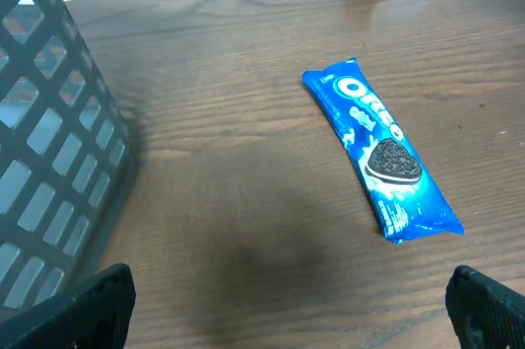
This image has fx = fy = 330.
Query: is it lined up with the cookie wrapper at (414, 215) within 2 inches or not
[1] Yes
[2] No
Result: 2
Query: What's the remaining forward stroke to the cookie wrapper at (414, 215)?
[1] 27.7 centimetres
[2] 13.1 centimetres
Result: 2
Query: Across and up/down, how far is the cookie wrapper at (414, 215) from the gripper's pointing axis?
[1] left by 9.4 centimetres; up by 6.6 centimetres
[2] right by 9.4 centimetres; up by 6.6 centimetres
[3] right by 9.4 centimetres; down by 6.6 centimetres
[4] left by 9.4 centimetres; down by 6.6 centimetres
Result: 3
